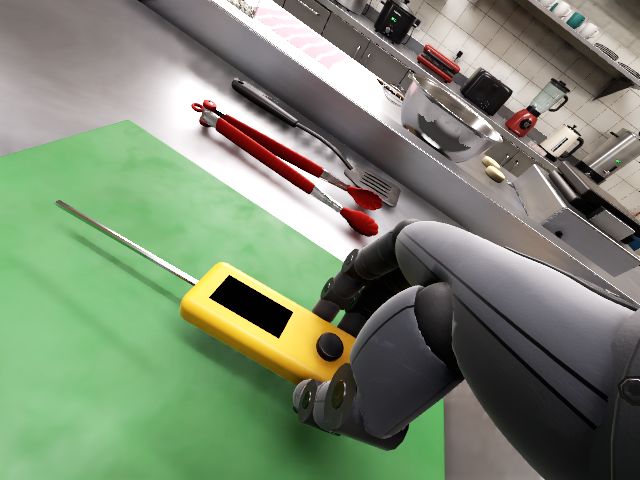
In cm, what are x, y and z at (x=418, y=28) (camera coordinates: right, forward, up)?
(79.5, 234.8, 170.8)

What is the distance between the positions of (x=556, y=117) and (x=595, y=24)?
24.28 inches

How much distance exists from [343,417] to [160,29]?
0.629 m

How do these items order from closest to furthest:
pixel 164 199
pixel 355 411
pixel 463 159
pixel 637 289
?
pixel 355 411 < pixel 164 199 < pixel 463 159 < pixel 637 289

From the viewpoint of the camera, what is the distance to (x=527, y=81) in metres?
2.328

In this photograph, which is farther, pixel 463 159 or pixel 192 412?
pixel 463 159

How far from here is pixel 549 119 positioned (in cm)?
242.0

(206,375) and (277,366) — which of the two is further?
(206,375)

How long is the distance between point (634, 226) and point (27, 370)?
1.127m

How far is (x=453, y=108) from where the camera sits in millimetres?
786

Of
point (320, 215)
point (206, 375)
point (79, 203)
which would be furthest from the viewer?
point (320, 215)

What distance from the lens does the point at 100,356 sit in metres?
0.163

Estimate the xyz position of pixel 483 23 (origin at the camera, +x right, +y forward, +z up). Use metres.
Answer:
(1.247, 2.219, 1.652)

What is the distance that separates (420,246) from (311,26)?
8.067 feet

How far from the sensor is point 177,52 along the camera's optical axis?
0.463 metres

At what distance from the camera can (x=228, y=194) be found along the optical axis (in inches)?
11.54

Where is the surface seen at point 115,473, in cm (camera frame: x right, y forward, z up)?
(-9.7, 13.8, -11.1)

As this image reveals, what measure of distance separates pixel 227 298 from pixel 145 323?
0.211 feet

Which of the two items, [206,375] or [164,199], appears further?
[164,199]

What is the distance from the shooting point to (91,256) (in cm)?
19.4

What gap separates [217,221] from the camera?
264 millimetres

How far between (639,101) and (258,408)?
3365 mm

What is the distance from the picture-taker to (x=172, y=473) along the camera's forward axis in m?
0.147
